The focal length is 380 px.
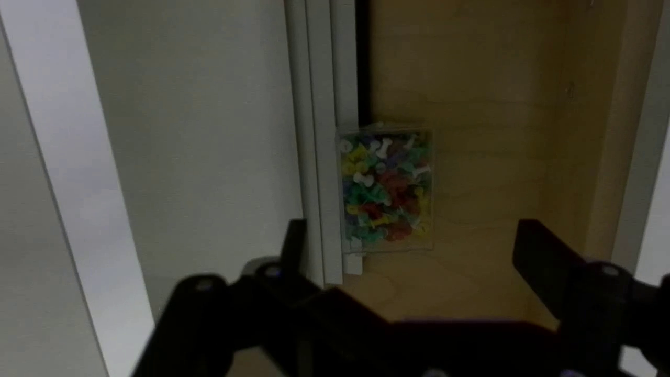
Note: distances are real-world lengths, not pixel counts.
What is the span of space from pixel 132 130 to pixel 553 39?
31.4cm

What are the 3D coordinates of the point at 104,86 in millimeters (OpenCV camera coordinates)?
(-183, -81, 302)

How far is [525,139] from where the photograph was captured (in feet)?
0.872

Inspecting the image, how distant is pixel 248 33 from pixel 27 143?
0.151 meters

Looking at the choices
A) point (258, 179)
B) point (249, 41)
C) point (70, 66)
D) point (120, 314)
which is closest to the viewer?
point (70, 66)

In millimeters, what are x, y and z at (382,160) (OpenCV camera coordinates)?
(33, -22, 282)

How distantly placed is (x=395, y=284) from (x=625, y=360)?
16.7cm

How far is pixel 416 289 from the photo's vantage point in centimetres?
32.6

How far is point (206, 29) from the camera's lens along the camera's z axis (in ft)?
0.887

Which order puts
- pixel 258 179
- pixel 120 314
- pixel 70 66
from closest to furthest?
pixel 70 66
pixel 120 314
pixel 258 179

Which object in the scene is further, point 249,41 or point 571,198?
point 249,41

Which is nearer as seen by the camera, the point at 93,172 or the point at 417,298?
the point at 93,172

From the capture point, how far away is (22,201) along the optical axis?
178 millimetres

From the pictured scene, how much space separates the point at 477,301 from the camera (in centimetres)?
31.7

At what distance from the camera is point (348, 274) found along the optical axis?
33.7 cm

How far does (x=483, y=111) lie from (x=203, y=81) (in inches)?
7.99

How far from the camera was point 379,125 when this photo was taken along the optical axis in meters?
0.283

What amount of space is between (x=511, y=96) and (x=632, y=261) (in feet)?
0.417

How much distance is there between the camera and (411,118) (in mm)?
279

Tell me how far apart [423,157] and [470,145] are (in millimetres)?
35

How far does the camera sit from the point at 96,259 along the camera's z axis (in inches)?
7.78

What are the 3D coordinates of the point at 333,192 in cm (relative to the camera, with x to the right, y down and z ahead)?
(-0.4, 0.2, 30.1)
